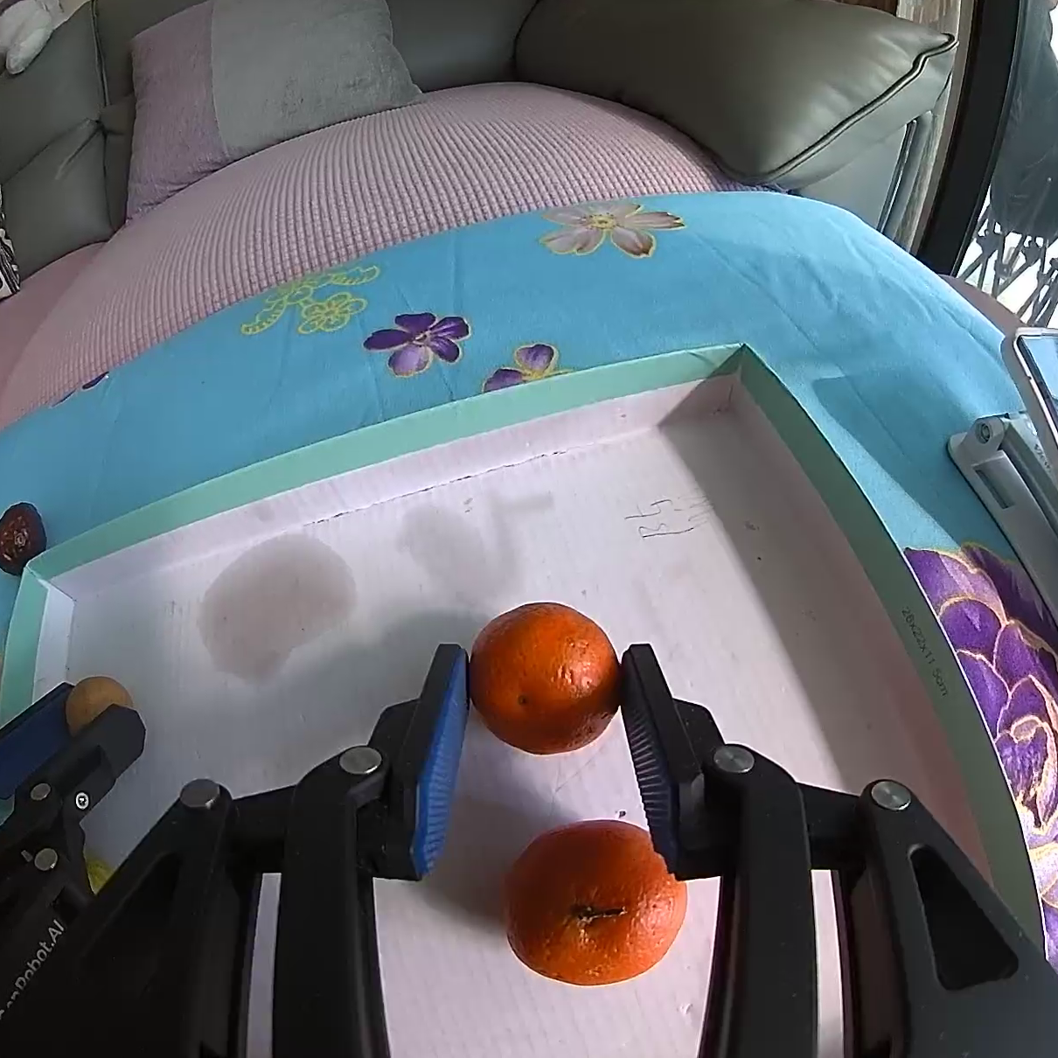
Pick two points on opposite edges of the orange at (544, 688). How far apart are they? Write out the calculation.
Real size ≈ 3.4 cm
Opposite edges: (544, 602), (544, 755)
Size in the image = 755 - 602 = 153 px
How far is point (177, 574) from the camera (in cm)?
16.6
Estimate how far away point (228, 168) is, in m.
0.45
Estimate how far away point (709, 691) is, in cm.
13.3
